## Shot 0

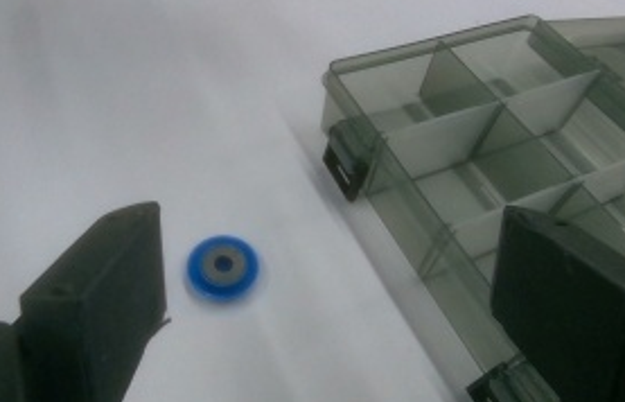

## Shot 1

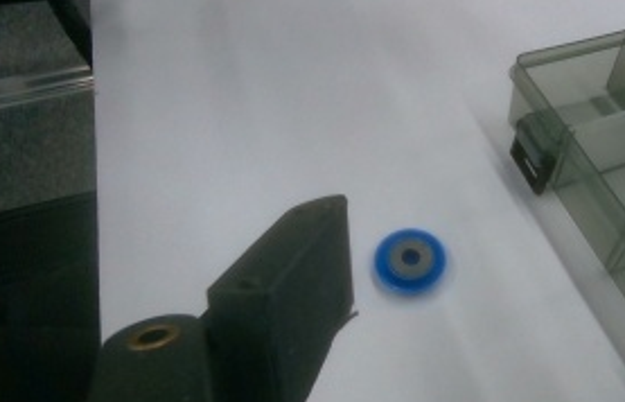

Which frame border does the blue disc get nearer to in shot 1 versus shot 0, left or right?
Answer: Right.
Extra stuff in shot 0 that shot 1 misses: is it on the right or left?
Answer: Right.
